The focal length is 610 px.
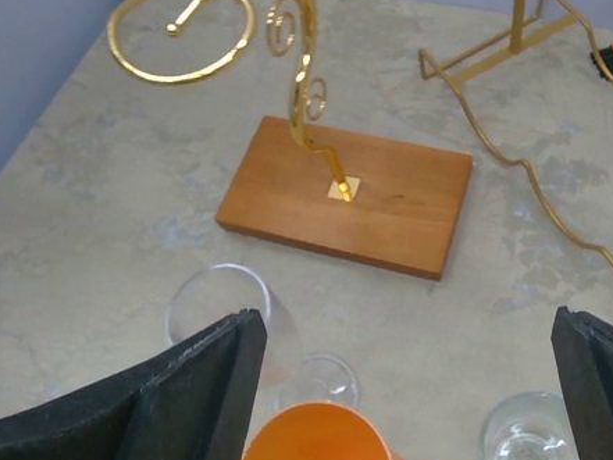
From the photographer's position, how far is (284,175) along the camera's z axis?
57.8 cm

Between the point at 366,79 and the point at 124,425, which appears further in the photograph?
the point at 366,79

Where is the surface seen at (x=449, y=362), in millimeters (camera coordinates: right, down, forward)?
(116, 107, 481)

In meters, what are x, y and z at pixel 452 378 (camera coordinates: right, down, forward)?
(0.117, 0.119, 0.475)

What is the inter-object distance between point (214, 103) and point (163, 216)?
0.452ft

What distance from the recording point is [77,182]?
66.3cm

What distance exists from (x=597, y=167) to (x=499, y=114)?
109 mm

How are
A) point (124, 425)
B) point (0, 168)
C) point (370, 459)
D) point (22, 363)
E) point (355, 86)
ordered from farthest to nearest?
point (0, 168) → point (355, 86) → point (22, 363) → point (370, 459) → point (124, 425)

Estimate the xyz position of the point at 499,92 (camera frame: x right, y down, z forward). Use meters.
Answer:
(0.196, -0.140, 0.583)

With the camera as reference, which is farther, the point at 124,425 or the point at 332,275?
the point at 332,275

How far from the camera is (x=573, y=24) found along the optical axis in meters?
0.599

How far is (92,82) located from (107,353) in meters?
0.325

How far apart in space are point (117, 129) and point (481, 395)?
46.6 cm

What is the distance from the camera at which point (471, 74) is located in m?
0.597

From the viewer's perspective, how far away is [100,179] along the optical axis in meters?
0.657

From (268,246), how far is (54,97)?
0.336 metres

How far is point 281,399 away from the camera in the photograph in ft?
1.656

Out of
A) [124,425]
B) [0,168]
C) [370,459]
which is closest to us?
[124,425]

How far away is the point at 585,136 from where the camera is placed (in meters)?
0.537

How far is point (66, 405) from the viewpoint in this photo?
0.095 m

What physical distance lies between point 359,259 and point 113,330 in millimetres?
226

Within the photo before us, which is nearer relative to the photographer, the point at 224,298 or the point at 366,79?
the point at 224,298

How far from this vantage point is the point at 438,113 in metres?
0.591
